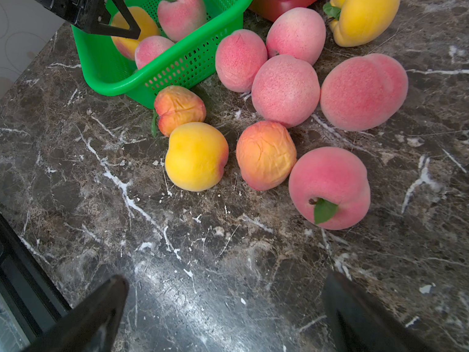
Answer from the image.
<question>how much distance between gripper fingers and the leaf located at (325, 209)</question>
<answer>12.5 centimetres</answer>
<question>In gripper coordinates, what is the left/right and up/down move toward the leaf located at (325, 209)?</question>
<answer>Right 8.6 centimetres and down 2.6 centimetres</answer>
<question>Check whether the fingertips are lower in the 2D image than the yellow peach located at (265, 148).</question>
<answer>Yes</answer>
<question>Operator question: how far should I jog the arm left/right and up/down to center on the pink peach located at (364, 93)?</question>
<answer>Right 13.5 centimetres and up 5.7 centimetres</answer>
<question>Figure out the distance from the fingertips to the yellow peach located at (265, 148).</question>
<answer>14.4 centimetres</answer>
